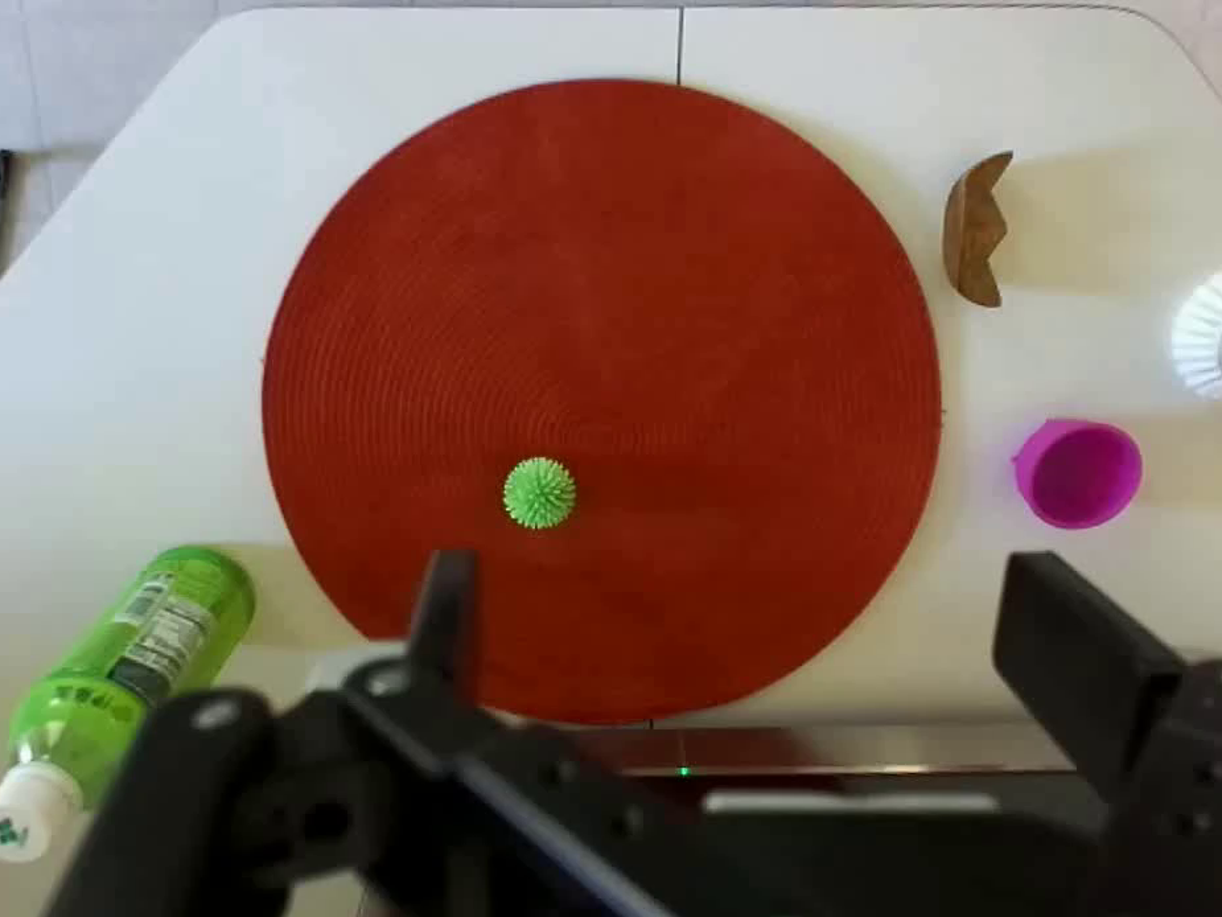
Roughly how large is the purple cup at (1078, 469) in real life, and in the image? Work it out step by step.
Real size ≈ 5.9 cm
Opposite edges: (1078, 419), (1078, 529)
Apparent size = 529 − 419 = 110 px
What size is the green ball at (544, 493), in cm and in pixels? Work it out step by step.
Real size ≈ 3.8 cm
Opposite edges: (503, 493), (575, 493)
Apparent size = 575 − 503 = 72 px
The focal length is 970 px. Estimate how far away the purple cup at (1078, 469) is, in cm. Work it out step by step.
Distance from the camera = focal length × real size ÷ apparent size = 970 × 5.9 ÷ 110 = 52.0 cm
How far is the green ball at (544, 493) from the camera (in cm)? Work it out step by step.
Distance from the camera = focal length × real size ÷ apparent size = 970 × 3.8 ÷ 72 = 51.2 cm
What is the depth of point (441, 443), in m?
0.54
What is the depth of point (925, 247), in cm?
50.4
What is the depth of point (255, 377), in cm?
53.6
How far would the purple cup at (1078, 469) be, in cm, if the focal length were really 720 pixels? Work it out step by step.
Distance from the camera = focal length × real size ÷ apparent size = 720 × 5.9 ÷ 110 = 38.6 cm
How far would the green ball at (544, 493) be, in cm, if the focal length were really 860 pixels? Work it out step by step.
Distance from the camera = focal length × real size ÷ apparent size = 860 × 3.8 ÷ 72 = 45.4 cm
